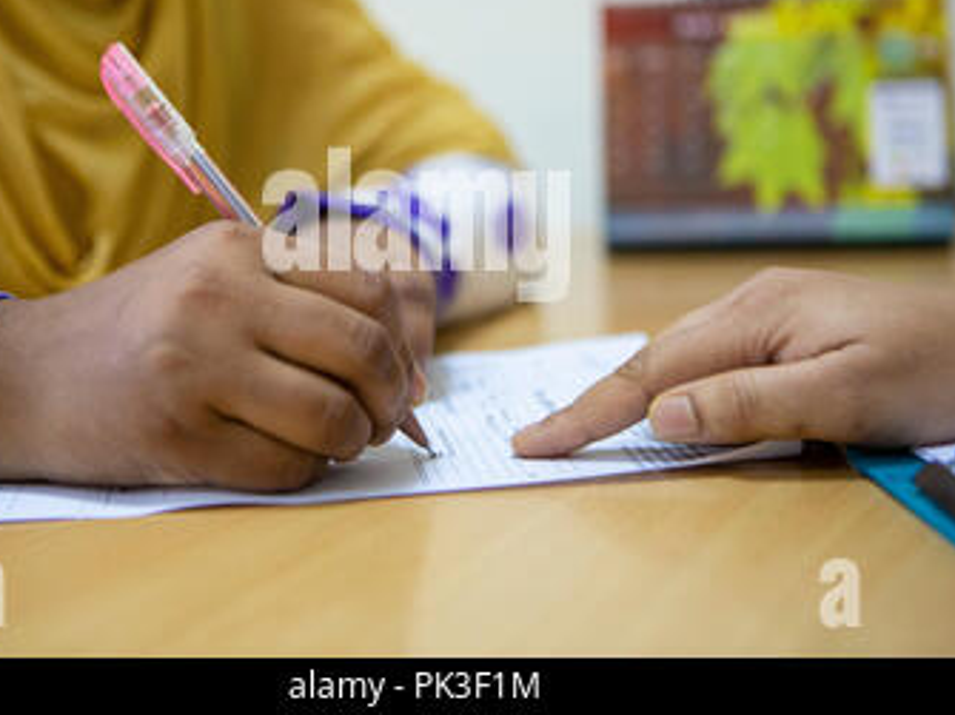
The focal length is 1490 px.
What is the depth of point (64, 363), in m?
0.408
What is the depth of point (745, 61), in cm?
77.1
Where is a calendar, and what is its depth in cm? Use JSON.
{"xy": [779, 118], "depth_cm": 76.6}
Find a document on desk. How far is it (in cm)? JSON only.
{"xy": [400, 465], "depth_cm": 42.9}
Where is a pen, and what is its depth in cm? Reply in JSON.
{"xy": [183, 152], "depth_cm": 43.3}
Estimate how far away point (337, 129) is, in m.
0.736
